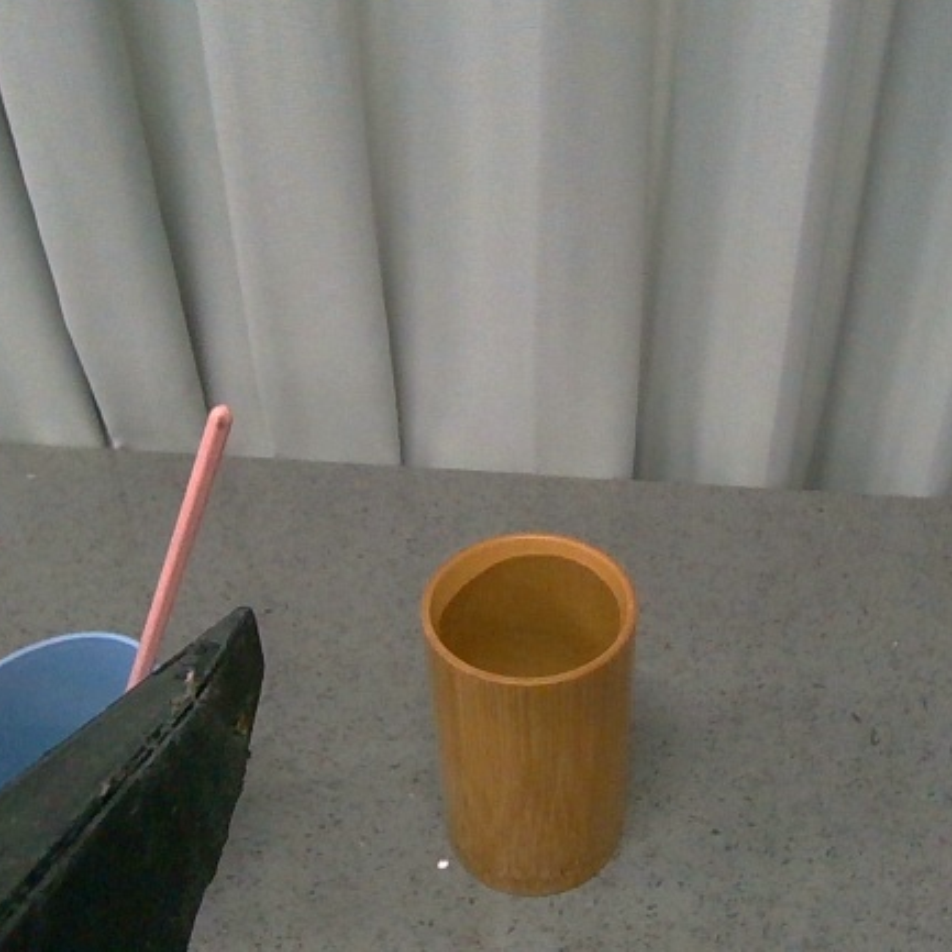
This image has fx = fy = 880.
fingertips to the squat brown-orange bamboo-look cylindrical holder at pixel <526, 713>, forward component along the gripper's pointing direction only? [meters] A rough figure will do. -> 0.14
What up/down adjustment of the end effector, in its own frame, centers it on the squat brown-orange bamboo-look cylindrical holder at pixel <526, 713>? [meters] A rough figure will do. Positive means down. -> 0.17
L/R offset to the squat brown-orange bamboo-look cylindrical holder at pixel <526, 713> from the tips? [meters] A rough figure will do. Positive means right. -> -0.01
